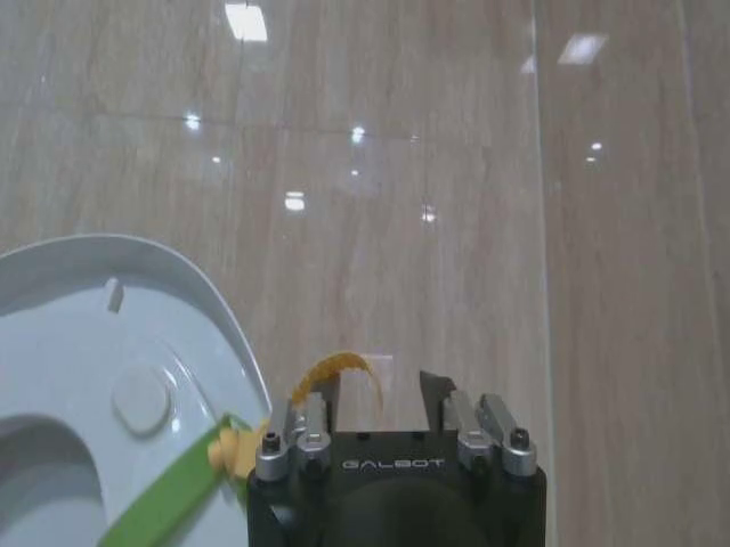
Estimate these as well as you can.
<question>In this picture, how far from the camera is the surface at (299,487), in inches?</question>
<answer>4.5 in, roughly.</answer>
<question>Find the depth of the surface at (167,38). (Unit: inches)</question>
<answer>The surface at (167,38) sits about 23.0 in away.</answer>
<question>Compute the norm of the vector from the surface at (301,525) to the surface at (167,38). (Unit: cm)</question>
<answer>I'd say 66.2 cm.</answer>
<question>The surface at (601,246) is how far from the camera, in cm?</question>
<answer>Looks like 43.7 cm.</answer>
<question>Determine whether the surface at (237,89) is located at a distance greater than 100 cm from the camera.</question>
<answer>No</answer>
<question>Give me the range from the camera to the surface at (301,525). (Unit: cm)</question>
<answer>The camera is 10.3 cm from the surface at (301,525).</answer>
